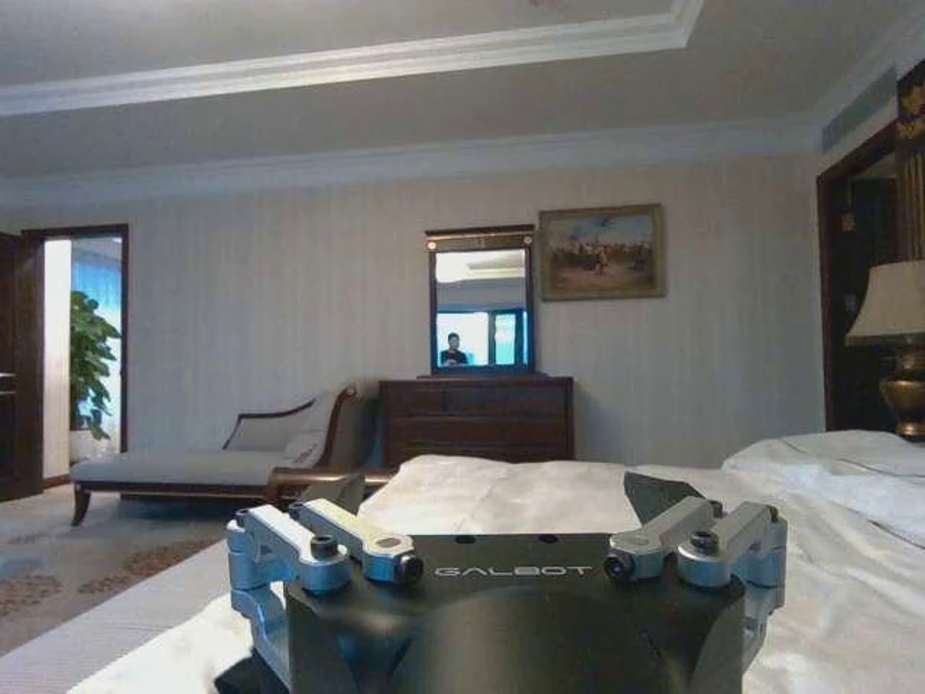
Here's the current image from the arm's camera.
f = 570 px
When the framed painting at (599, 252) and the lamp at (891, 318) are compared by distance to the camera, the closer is the lamp.
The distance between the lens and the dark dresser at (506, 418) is 10.8 feet.
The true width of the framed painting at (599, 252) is 2.6 feet.
